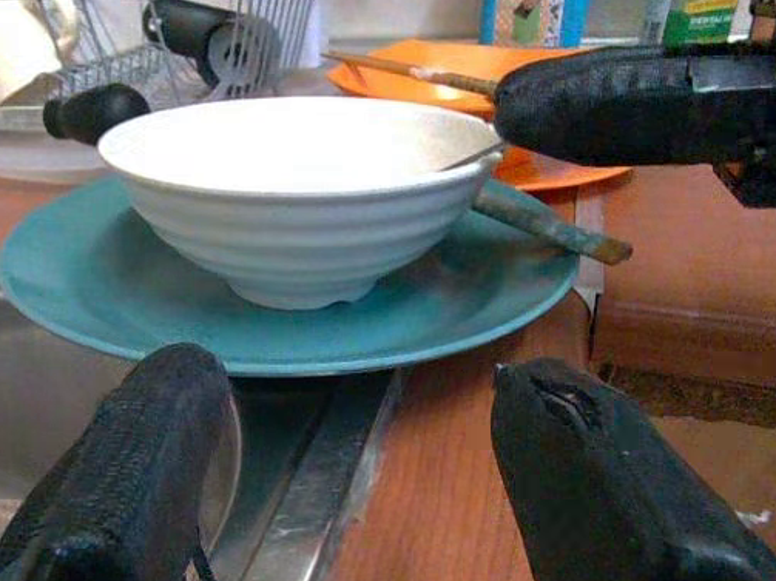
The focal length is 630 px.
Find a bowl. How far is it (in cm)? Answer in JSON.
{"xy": [301, 199], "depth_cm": 18.4}
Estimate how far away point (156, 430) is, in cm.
7.3
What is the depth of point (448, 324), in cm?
23.1
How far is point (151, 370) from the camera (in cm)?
8.8
